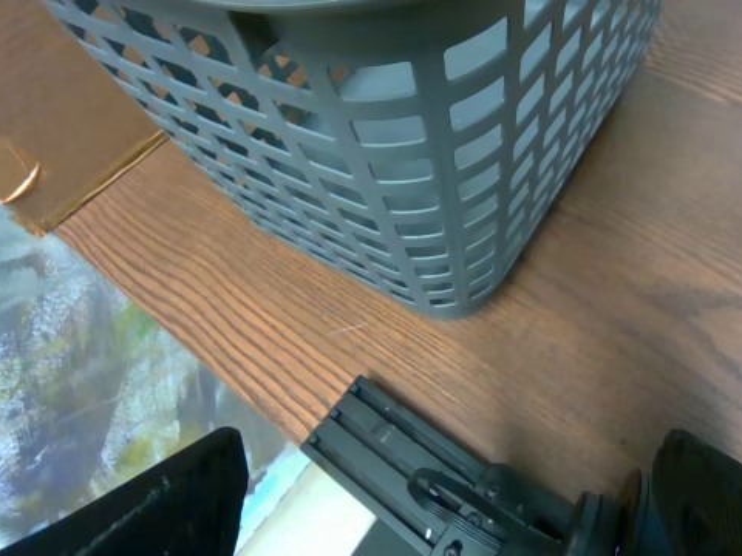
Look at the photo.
How far must the end effector travel sideways and vertically to aim directly at the basket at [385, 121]?
(A) left: 2.1 centimeters, up: 4.4 centimeters (B) right: 2.1 centimeters, down: 4.4 centimeters (C) left: 2.1 centimeters, down: 4.4 centimeters (D) right: 2.1 centimeters, up: 4.4 centimeters
=> (A)
Find the depth of the basket.
(A) 18.2 centimeters (B) 27.3 centimeters
=> (A)
